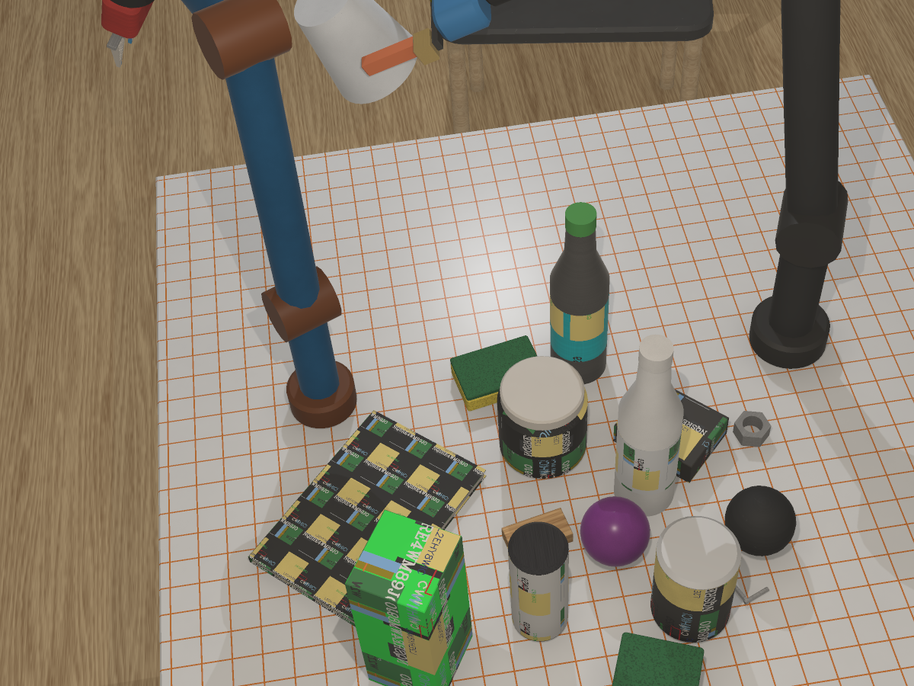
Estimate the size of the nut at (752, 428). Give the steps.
Real size: about 3.6 cm
Endpoints: (734, 427), (769, 430)
Size in pixels = sqrt((769 - 734)^2 + (430 - 427)^2) = 35 px
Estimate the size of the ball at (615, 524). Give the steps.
Real size: about 6.5 cm
Endpoints: (615, 496), (615, 566)
Size in pixels = 566 - 496 = 70 px
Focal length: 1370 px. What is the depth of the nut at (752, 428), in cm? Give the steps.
Depth = focal length * real size / size in pixels = 1370 * 3.6 / 35 = 140.9 cm
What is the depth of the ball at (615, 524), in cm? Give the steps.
Depth = focal length * real size / size in pixels = 1370 * 6.5 / 70 = 127.2 cm
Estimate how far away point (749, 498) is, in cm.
128.6
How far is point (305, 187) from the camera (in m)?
1.67
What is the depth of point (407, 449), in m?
1.41
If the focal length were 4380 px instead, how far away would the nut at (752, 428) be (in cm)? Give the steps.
Depth = focal length * real size / size in pixels = 4380 * 3.6 / 35 = 450.5 cm
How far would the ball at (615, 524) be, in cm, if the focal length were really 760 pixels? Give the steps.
Depth = focal length * real size / size in pixels = 760 * 6.5 / 70 = 70.6 cm
